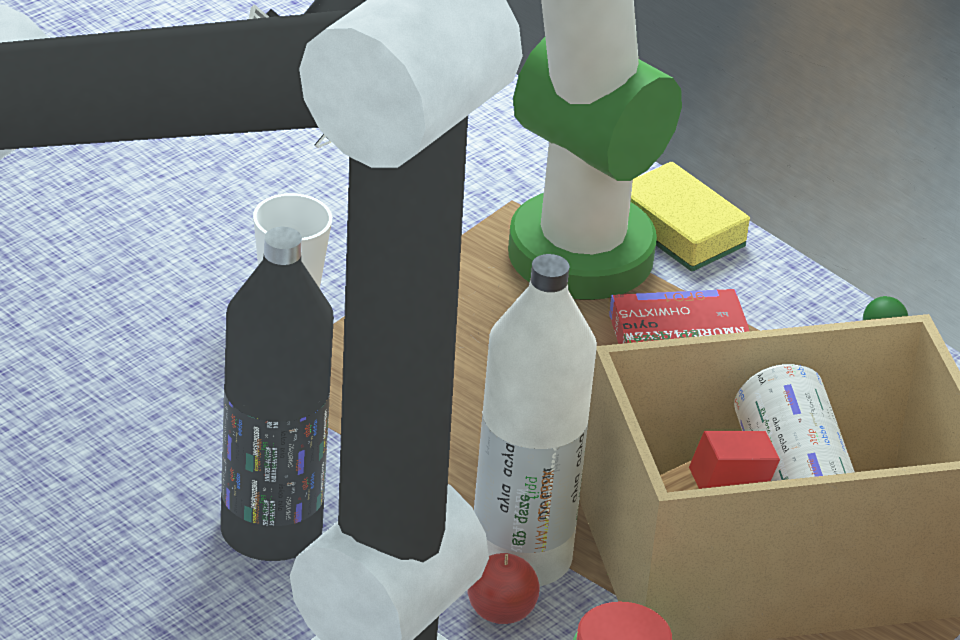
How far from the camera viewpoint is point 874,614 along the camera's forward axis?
2.860 meters

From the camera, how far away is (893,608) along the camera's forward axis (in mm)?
2861

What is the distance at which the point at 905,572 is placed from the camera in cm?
283.7

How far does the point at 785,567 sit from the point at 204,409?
0.565 m

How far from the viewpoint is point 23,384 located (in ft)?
9.988

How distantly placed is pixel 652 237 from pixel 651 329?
0.424ft

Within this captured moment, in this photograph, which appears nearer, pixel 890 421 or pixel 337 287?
pixel 890 421

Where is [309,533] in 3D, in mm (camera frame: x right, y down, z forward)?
(-145, 181, 2884)

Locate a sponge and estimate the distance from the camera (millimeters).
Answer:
[689, 216], 3253 millimeters

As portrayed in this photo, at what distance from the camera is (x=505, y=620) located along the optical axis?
2.819m

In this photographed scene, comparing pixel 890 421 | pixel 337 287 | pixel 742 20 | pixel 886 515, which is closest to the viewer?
pixel 886 515

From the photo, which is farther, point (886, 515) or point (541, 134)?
point (541, 134)

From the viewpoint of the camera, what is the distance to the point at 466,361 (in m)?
3.113

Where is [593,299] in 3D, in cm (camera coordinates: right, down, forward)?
(10.7, -1.9, 319.5)

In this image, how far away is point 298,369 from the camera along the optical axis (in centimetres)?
275.8

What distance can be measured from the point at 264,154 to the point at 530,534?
0.662 metres

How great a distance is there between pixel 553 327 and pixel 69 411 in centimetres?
52.0

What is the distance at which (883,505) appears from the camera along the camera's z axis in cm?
278.1

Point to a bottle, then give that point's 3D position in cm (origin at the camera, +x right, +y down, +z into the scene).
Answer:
[536,423], at (4.6, 8.4, 276.6)
